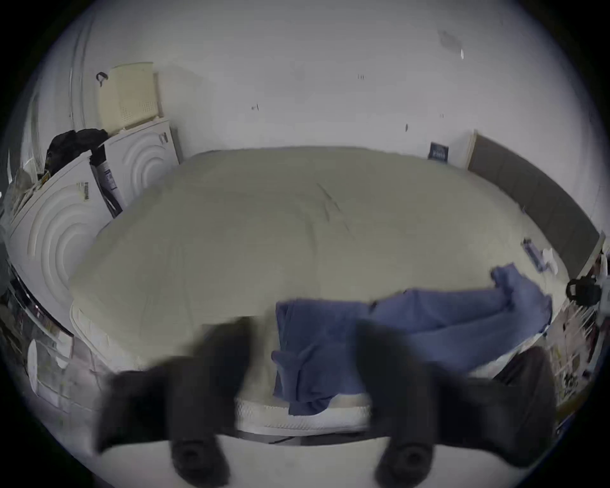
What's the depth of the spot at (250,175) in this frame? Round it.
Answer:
24 in
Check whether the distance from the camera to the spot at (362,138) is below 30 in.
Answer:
no
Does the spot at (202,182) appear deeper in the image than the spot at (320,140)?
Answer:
no
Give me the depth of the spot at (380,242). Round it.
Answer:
13 in
